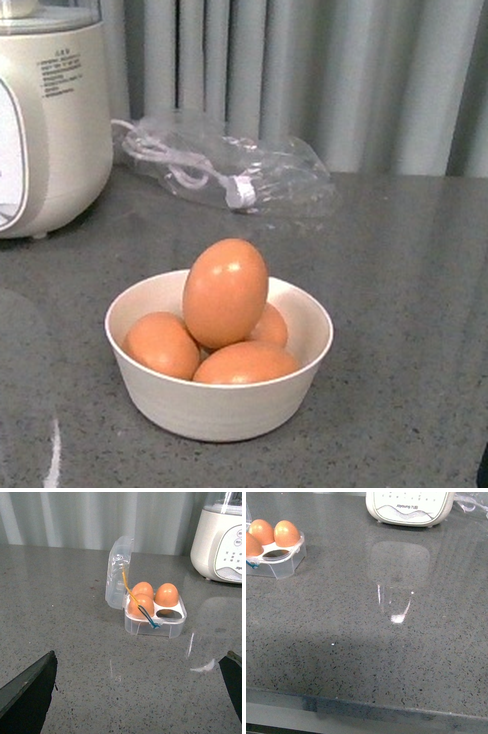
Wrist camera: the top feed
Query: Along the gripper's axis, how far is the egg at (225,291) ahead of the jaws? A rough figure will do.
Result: Approximately 8 in.
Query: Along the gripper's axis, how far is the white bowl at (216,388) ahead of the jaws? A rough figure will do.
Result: Approximately 6 in.
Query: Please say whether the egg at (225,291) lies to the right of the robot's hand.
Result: Yes.
